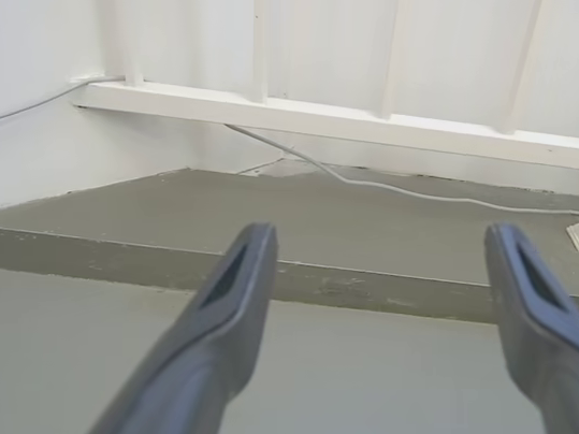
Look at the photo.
the spot at (531,425) distance to camera	643 mm
range to the spot at (347,291)	800 mm
less depth (the spot at (140,310) vs the spot at (124,409))	The spot at (124,409)
the spot at (118,15) z-depth	777 mm
camera depth of the spot at (225,12)	908 mm
distance from camera to the spot at (97,23)	793 mm
direct distance the spot at (97,23)–the spot at (140,310)	422 mm
